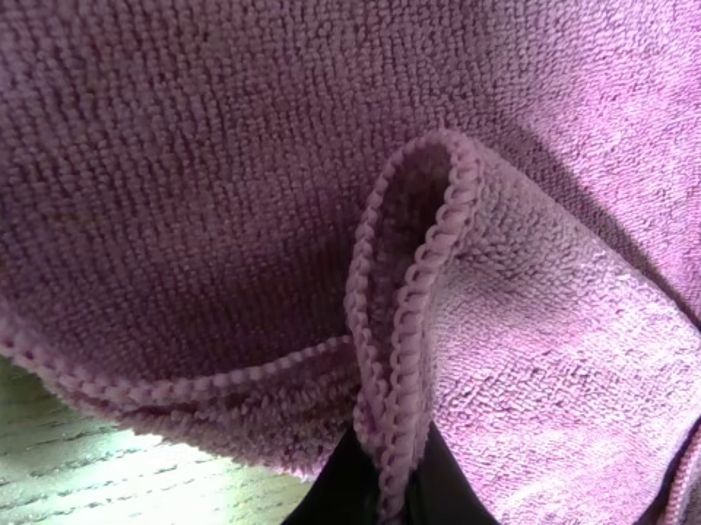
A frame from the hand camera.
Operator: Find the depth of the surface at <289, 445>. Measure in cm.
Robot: The camera is 9.4 centimeters from the surface at <289, 445>.
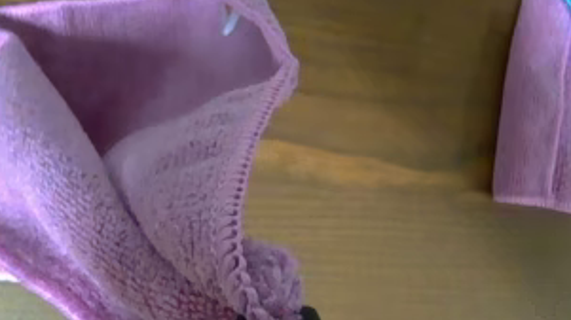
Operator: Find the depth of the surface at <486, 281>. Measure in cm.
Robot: The camera is 34.8 centimeters from the surface at <486, 281>.
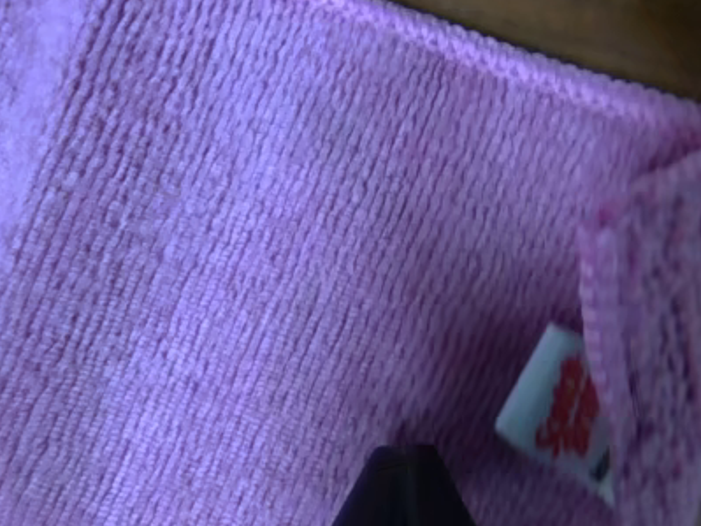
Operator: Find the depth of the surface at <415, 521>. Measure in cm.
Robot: The camera is 6.6 centimeters from the surface at <415, 521>.
